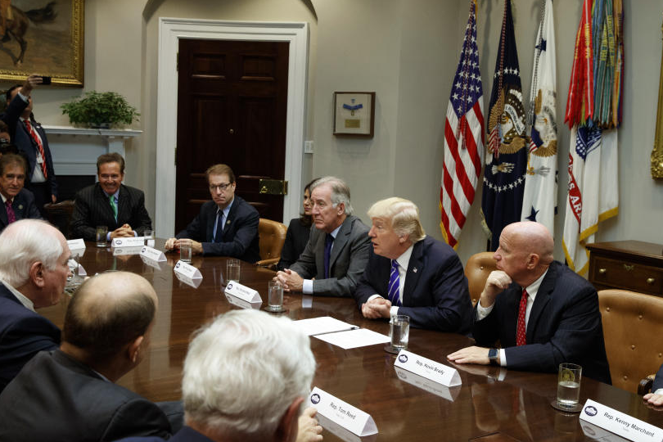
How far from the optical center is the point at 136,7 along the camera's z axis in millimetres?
6907

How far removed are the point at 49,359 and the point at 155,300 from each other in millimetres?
284

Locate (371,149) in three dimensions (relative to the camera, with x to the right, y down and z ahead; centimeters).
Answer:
(37, -67, 649)

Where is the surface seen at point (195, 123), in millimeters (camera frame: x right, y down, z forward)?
(-1416, -1016, 7160)

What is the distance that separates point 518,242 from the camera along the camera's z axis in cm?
263

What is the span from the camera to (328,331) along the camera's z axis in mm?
2739

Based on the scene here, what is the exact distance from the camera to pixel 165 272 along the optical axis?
381 cm

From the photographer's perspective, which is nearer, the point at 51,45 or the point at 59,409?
the point at 59,409

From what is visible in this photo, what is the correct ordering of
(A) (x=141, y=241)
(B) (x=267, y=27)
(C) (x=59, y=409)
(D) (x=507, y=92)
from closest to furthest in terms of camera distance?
(C) (x=59, y=409) < (A) (x=141, y=241) < (D) (x=507, y=92) < (B) (x=267, y=27)

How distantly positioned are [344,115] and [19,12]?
3209mm

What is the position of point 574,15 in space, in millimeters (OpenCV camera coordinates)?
(1900, -1606, 5429)

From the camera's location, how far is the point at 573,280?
2641mm

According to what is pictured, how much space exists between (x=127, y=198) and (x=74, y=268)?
1.68 metres

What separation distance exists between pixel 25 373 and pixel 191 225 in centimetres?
350

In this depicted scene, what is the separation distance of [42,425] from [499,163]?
16.0 feet

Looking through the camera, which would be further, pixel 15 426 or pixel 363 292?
pixel 363 292

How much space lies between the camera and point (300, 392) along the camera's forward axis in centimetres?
116

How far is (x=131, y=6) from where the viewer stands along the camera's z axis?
690cm

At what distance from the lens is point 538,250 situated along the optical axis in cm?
263

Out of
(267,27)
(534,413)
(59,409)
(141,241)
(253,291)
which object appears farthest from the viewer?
(267,27)

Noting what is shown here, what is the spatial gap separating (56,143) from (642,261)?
5.13m

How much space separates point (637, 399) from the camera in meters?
2.14

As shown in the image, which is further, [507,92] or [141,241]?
[507,92]
